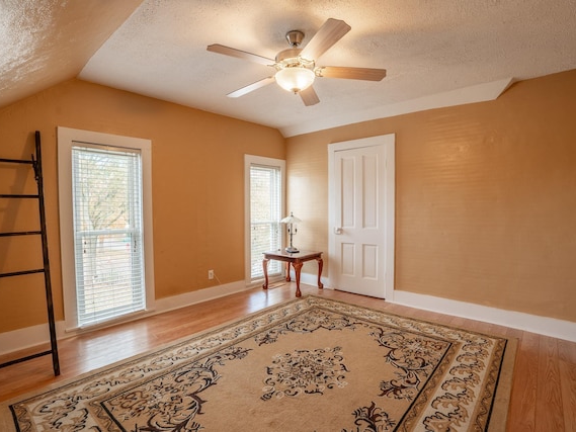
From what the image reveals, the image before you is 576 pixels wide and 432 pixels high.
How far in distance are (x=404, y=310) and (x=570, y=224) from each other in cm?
186

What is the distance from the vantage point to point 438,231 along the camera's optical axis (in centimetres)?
365

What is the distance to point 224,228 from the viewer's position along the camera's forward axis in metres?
4.29

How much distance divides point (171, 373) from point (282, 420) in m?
0.98

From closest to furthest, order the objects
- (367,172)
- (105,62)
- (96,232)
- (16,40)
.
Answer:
(16,40)
(105,62)
(96,232)
(367,172)

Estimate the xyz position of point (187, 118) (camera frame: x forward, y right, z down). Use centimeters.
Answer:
(387, -130, -126)

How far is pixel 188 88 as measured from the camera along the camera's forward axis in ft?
10.7

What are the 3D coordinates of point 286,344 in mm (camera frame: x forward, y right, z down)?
(2719, -10, 1166)

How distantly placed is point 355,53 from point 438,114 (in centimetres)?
166

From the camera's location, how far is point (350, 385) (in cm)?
210

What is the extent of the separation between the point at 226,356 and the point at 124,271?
1627 mm

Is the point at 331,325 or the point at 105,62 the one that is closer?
the point at 105,62

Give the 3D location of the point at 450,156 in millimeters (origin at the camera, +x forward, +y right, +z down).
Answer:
(3545, 1923, -706)

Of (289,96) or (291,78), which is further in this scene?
(289,96)

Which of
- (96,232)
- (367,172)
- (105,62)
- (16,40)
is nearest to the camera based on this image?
(16,40)

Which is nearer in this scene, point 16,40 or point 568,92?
point 16,40

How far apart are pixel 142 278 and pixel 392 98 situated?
369cm

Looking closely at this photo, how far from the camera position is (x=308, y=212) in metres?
4.96

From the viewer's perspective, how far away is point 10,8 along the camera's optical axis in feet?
4.36

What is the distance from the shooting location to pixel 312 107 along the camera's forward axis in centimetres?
402

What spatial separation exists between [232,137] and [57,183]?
2242mm

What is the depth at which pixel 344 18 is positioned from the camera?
2035 millimetres

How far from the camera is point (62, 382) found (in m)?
2.16
